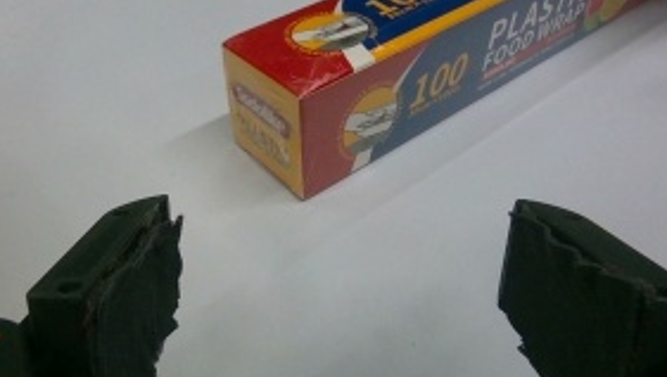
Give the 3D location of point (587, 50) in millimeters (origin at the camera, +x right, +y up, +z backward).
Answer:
(144, 78, -311)

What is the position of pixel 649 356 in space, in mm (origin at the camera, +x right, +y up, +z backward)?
(42, -23, -71)

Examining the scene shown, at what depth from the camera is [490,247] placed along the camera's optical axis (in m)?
0.205

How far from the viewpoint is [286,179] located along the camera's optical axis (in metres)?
0.218

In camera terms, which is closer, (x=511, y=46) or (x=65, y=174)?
(x=65, y=174)

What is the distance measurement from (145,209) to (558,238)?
0.239ft

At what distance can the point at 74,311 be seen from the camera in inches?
2.56

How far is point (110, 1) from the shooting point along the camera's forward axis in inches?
13.55

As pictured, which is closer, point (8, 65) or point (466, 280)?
point (466, 280)

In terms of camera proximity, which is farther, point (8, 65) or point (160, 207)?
point (8, 65)

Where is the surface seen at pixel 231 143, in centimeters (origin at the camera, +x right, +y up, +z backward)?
(-4.9, 2.1, -24.4)

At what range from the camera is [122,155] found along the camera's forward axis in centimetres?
23.6

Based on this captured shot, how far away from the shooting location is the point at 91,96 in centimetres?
26.8

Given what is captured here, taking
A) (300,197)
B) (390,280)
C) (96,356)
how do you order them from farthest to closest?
(300,197) > (390,280) > (96,356)

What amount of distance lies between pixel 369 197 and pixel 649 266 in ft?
0.487

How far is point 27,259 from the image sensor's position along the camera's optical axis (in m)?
0.191

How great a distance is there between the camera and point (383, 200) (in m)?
0.221

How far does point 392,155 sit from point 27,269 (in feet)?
0.529

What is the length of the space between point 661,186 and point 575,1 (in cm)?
11.1

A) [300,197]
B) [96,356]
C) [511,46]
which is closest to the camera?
[96,356]

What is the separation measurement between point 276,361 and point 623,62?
0.257 metres

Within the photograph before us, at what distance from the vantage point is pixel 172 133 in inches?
9.75

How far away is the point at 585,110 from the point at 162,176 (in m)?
0.209
